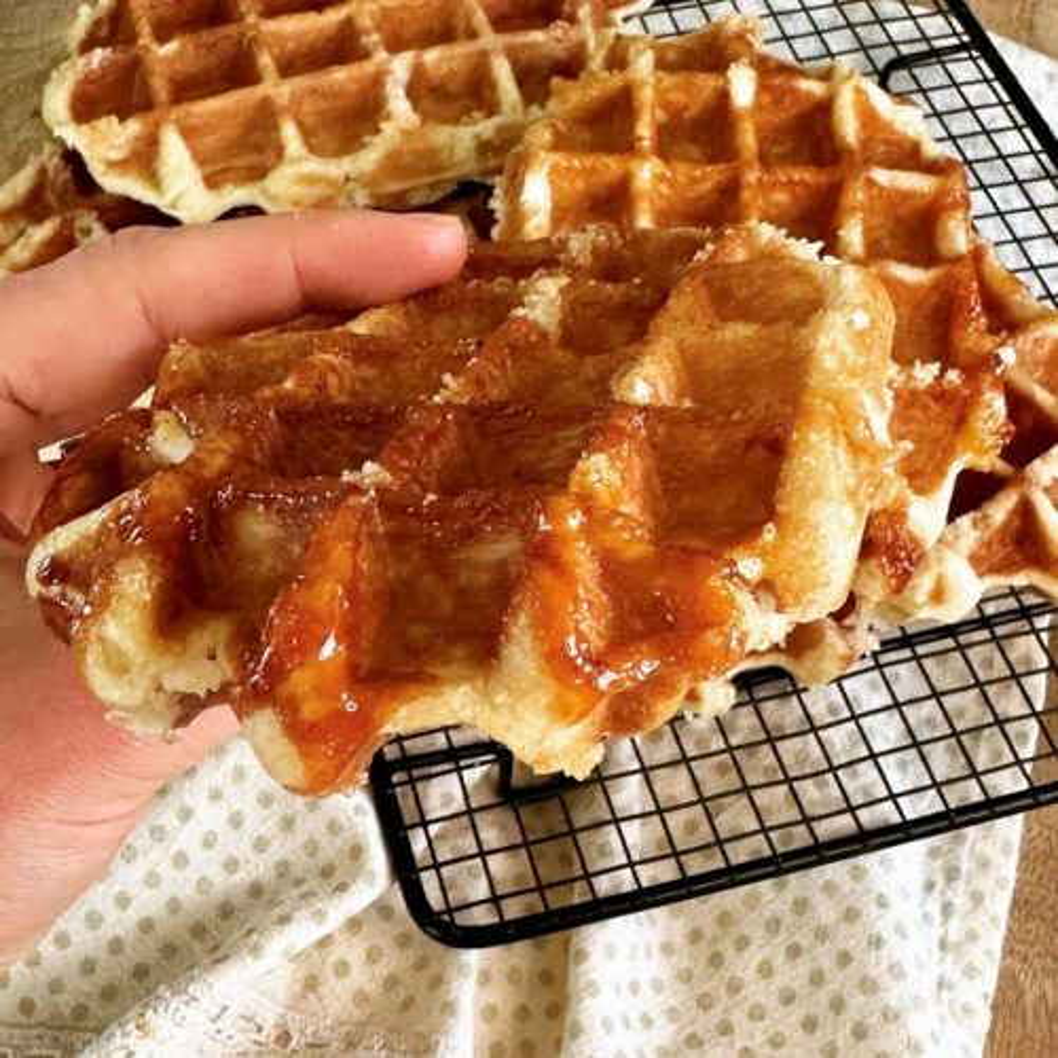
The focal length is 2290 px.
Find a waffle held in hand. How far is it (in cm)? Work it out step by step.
Pixel: (485, 504)
Edge pixels: (47, 612), (885, 396)
Apparent size = √((885 - 47)² + (612 - 396)²) = 865 px
Actual size ≈ 12.0 cm
Depth = focal length × actual size / apparent size = 2290 × 12.0 / 865 = 31.8 cm
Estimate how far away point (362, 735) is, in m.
0.29
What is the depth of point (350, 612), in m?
0.30
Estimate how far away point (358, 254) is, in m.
0.40
